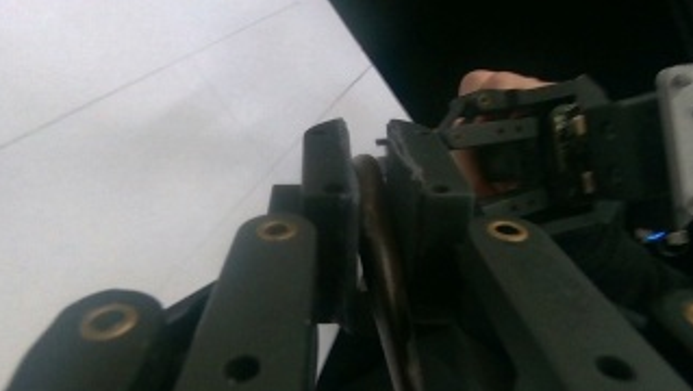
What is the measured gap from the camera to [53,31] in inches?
9.31

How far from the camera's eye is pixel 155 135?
26.3 cm

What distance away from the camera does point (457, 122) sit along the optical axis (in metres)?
0.220

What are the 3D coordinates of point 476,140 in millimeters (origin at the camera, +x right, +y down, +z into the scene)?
(59, -25, 214)

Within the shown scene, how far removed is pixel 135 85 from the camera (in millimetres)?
265

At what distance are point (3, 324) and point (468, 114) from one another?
211mm

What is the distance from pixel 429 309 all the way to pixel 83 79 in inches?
9.01

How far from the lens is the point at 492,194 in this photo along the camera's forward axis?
9.43 inches

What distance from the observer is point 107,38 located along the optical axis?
0.261m

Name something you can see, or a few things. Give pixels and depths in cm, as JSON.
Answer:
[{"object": "comb", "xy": [379, 240], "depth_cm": 9.3}]

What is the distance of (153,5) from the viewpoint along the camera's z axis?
299 millimetres

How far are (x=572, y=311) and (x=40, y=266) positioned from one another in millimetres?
204

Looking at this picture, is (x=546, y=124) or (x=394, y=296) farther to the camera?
(x=546, y=124)

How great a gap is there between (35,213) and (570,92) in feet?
0.808

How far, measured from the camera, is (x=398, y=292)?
89 millimetres

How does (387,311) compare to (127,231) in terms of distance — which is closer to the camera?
(387,311)

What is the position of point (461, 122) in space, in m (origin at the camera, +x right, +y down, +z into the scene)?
(0.053, -0.033, 0.220)

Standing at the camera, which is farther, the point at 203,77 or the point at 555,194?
the point at 203,77
